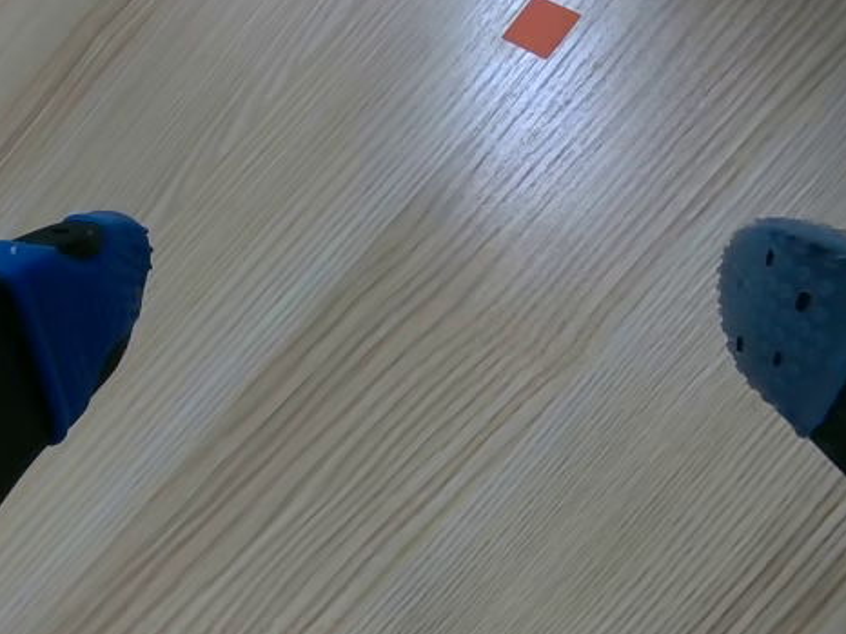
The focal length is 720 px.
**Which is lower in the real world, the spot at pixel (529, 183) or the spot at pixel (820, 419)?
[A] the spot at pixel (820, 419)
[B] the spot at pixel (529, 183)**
[B]

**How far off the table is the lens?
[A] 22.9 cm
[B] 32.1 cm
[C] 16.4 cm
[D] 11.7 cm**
[A]

